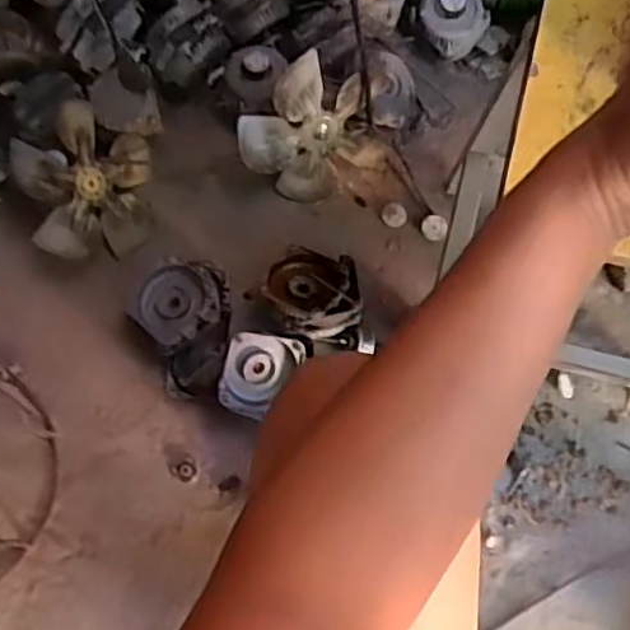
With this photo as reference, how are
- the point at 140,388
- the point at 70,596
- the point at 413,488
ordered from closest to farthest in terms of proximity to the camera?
the point at 413,488
the point at 70,596
the point at 140,388

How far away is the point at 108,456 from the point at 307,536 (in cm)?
61.1

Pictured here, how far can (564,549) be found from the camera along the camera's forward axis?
81.1cm

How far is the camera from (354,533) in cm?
27.4

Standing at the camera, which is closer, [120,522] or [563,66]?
[563,66]

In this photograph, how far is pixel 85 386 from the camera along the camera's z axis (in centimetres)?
84.7

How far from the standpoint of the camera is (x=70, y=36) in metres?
0.809

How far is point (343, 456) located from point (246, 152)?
606 millimetres

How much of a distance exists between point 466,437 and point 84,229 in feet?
2.140

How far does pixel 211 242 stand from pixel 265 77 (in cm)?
20.9

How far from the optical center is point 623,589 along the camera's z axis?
808 millimetres

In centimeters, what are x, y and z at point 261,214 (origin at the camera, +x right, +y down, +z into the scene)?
(-6.7, -12.6, 92.1)

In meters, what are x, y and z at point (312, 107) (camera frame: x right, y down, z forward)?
(-0.003, -0.230, 0.818)

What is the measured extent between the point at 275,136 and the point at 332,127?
0.068m

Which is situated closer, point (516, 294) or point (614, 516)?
point (516, 294)

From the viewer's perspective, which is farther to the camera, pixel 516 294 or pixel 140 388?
pixel 140 388

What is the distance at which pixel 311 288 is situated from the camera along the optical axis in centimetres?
82.4

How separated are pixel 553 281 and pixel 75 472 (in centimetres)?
67.0

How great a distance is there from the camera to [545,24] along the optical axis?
0.476 m

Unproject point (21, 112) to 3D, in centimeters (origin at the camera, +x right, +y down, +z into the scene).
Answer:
(-34.0, -23.4, 85.3)

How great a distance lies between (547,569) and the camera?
80.4 centimetres

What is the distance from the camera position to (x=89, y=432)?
2.729 ft

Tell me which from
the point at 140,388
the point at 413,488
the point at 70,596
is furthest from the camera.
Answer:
the point at 140,388
